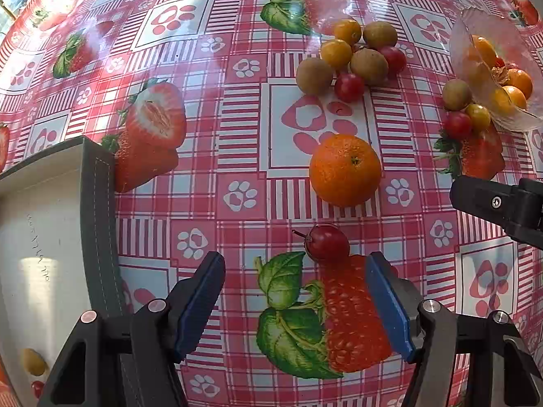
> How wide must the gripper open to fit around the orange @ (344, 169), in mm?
38
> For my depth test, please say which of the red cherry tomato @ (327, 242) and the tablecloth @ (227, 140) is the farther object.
tablecloth
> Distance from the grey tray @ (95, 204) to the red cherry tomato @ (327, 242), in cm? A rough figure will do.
14
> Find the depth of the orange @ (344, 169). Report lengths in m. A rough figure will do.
0.12
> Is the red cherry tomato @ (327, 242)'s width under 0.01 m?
No
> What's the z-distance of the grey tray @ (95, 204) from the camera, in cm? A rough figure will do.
12
